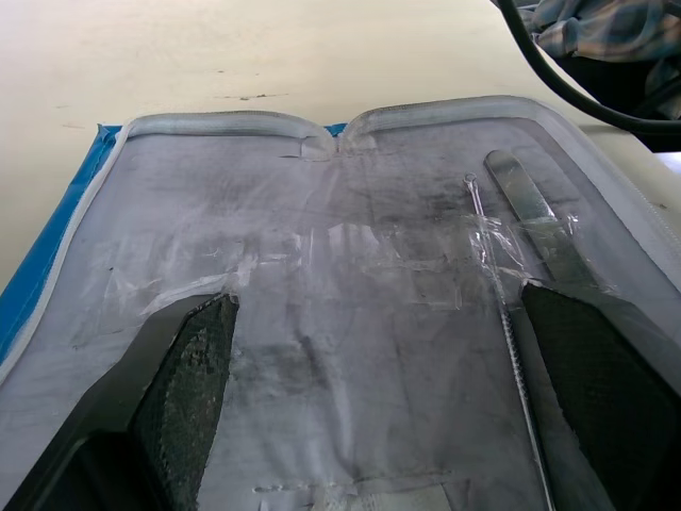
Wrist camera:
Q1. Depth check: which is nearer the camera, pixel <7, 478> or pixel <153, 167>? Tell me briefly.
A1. Between pixel <7, 478> and pixel <153, 167>, the lens is nearest to pixel <7, 478>.

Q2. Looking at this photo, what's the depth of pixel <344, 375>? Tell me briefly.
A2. From the lens, pixel <344, 375> is about 3.7 inches away.

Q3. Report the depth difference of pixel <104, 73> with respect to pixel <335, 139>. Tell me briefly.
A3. Pixel <104, 73> is more remote from the camera than pixel <335, 139> by 2.8 inches.

